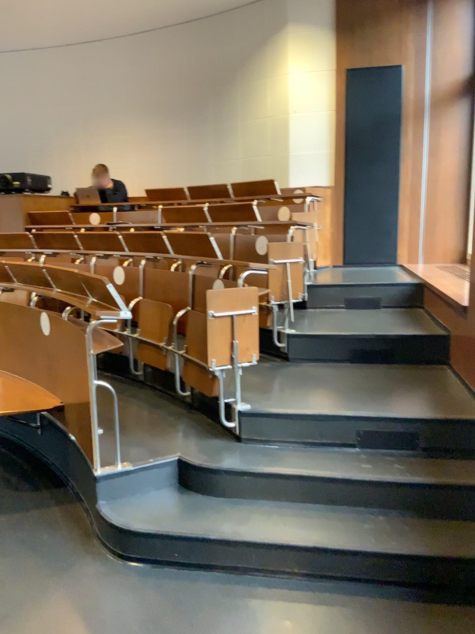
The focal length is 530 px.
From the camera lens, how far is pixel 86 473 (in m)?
3.06

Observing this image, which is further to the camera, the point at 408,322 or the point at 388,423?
the point at 408,322

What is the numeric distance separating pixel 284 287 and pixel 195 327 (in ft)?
2.12

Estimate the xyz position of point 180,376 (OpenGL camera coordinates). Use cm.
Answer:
(-36, -43, -341)

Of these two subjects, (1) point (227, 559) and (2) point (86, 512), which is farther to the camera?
(2) point (86, 512)

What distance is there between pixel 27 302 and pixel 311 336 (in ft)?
6.36

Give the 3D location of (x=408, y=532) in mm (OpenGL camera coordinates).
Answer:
(736, -952, -2256)

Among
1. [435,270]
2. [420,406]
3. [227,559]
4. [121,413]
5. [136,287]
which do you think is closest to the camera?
[227,559]

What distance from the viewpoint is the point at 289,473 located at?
8.22ft

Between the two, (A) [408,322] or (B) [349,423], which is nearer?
(B) [349,423]

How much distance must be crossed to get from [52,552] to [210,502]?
760mm

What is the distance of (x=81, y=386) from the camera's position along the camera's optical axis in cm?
292

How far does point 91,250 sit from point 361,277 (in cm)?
248

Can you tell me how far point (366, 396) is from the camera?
306 cm

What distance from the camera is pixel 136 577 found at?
2246 mm

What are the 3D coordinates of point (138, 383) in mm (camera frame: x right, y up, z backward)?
(-711, -536, -3822)

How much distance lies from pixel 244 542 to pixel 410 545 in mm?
686

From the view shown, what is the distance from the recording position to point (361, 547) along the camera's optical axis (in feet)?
7.11

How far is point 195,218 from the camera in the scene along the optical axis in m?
4.85

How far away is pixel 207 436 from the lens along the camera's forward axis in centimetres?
297

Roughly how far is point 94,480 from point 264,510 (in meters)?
0.93

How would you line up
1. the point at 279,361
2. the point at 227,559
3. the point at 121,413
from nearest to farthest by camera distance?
1. the point at 227,559
2. the point at 121,413
3. the point at 279,361

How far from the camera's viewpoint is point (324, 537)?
2.23 meters
